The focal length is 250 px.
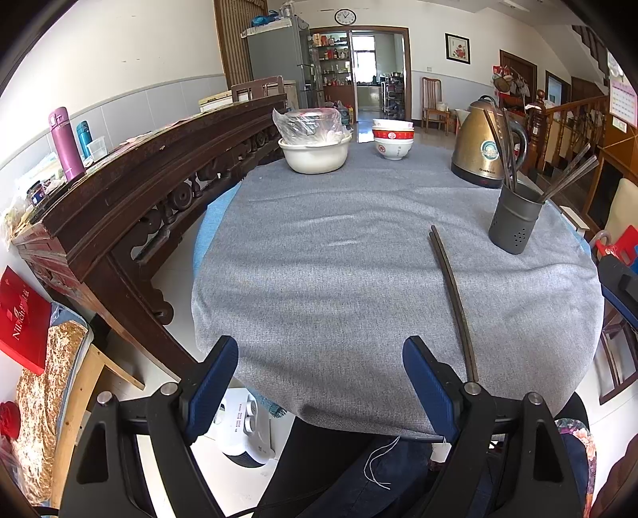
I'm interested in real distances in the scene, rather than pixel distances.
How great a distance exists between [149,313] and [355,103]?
459.9cm

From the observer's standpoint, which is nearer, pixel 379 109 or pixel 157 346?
pixel 157 346

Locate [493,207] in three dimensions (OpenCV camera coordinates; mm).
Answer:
(372, -142, 411)

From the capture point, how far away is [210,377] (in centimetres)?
7.9

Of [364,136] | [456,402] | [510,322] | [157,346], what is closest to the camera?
[456,402]

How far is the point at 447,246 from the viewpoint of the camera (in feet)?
1.099

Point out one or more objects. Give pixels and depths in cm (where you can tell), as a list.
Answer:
- wall clock (344, 16)
- red box (22, 318)
- round table (339, 279): 30.6 cm

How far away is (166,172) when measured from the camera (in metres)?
0.369

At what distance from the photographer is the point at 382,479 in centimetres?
15.4

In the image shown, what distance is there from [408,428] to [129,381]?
3.532 ft

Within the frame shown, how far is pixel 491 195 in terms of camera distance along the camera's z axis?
44.8 centimetres

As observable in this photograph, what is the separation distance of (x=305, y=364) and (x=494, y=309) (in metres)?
0.235

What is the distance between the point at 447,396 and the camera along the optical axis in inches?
2.62

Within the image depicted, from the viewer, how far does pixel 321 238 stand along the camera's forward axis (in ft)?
1.226

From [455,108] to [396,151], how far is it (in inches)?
175.59

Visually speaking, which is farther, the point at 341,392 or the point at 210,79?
the point at 210,79

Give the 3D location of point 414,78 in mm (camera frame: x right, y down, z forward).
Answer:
(1728, -3499, 3098)

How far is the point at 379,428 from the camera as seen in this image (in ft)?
0.559
